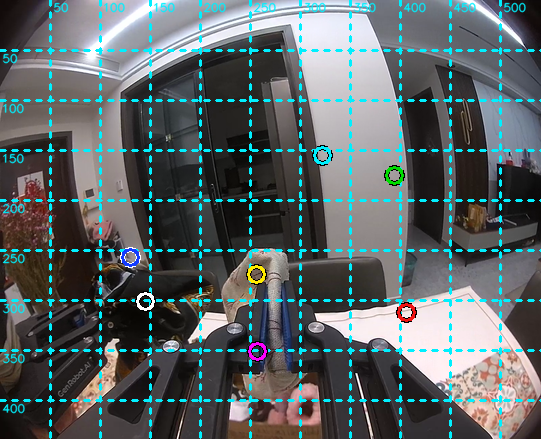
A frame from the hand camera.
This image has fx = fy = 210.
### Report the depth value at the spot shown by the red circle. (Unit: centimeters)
47.5 centimetres

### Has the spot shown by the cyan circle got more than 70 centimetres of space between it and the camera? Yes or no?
yes

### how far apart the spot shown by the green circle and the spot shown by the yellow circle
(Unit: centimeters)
133.0 centimetres

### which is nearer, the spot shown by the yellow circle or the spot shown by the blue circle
the spot shown by the yellow circle

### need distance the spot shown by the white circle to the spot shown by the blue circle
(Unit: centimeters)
209.1 centimetres

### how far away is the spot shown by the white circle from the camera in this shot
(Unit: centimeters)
11.4 centimetres

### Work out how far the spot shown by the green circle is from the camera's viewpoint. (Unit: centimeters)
114.2 centimetres

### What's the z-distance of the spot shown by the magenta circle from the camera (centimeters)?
6.9 centimetres

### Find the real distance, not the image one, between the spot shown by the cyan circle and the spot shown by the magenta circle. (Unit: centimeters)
127.1 centimetres

